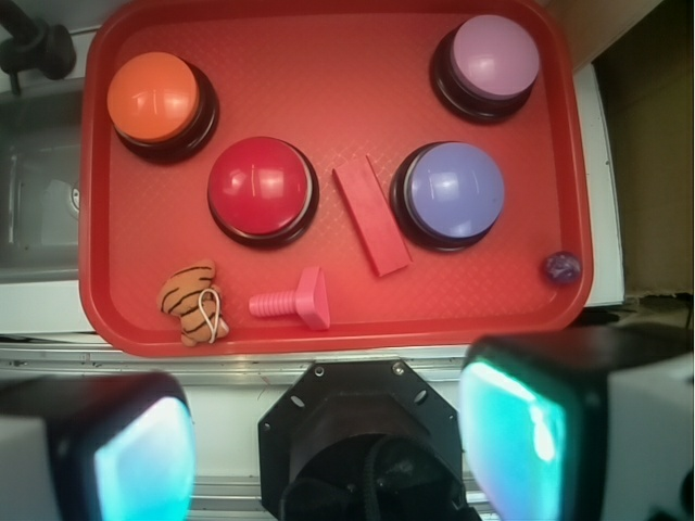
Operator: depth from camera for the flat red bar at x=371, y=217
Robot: About 27.5 centimeters from the camera.
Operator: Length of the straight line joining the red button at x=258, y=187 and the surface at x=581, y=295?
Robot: About 26.9 centimeters apart.
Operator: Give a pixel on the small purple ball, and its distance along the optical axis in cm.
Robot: x=563, y=265, 27.7 centimeters
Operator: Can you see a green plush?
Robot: No.
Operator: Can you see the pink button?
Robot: Yes.
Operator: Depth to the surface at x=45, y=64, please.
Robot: 28.1 centimeters.
